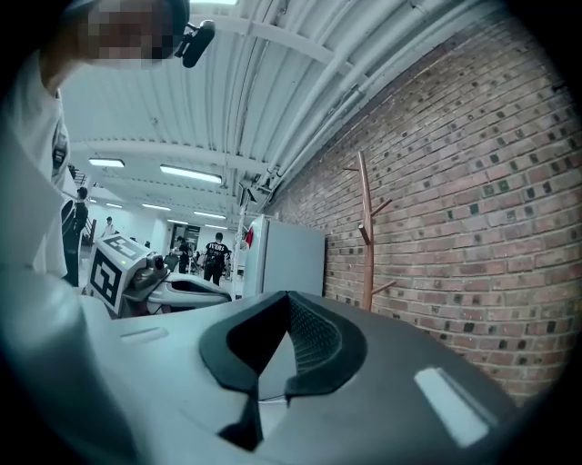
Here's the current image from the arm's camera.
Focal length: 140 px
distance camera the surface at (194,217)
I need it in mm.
3975 mm

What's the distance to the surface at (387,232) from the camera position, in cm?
67.6 cm

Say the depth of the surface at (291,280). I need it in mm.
907 mm

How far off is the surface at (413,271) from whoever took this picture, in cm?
51.2 cm

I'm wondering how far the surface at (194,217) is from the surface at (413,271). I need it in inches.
203.7 in

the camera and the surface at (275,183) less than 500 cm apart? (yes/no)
yes

